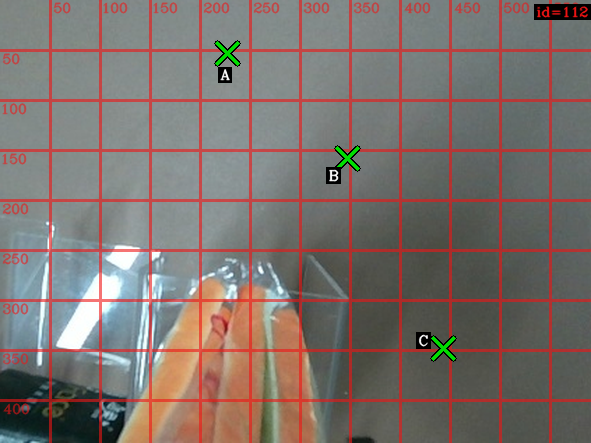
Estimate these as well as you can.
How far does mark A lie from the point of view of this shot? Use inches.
Close to 13.6 inches.
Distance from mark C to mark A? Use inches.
9.3 inches or so.
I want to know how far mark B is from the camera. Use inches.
It's 13.8 inches away.
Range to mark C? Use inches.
I'd estimate 14.0 inches.
